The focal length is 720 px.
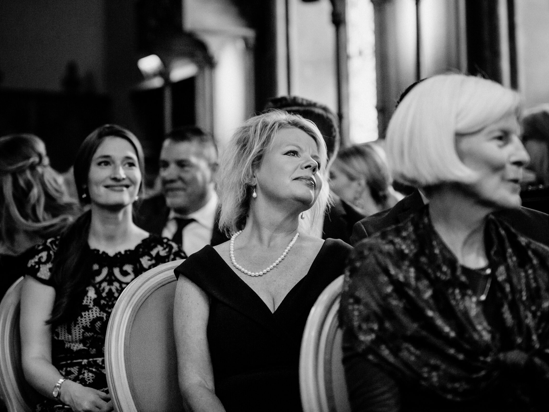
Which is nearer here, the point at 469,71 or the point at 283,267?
the point at 283,267

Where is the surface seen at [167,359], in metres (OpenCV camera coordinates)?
(-0.30, 0.44, 2.04)

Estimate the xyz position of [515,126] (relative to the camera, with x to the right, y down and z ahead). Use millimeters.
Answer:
(503, -166, 1504)

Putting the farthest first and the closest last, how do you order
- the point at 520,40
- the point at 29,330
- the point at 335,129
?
the point at 520,40
the point at 335,129
the point at 29,330

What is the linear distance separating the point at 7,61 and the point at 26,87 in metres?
0.50

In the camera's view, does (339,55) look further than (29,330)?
Yes

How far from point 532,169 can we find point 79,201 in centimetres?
220

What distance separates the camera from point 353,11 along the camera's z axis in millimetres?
5996

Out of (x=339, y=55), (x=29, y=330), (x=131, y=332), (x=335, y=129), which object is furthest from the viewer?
(x=339, y=55)

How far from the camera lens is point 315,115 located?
2.84m

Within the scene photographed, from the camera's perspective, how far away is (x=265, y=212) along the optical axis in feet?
7.25

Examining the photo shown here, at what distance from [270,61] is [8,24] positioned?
659 cm

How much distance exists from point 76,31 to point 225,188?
10362 mm

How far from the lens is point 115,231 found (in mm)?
2698

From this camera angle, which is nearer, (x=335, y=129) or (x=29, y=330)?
(x=29, y=330)

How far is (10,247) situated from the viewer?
3.04 m

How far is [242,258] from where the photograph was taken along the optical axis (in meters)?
2.13

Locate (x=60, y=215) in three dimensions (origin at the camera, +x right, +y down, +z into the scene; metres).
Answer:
(-0.97, 0.04, 3.23)

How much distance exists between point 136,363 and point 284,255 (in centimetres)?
52

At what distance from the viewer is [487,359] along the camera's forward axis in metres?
1.41

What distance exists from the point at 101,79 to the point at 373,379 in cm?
1116

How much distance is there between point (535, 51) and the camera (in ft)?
13.8

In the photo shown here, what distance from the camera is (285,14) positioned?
6555 millimetres
